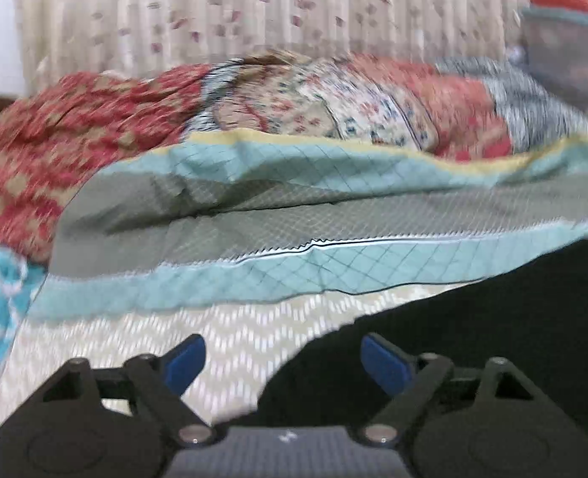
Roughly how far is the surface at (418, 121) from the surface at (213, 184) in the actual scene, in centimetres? 35.4
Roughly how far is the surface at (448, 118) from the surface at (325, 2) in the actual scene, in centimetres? 71.9
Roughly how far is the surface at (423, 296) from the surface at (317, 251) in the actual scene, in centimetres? 14.1
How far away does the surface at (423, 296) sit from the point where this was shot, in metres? 0.310
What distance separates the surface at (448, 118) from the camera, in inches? 18.9
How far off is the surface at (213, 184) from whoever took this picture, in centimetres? 47.4
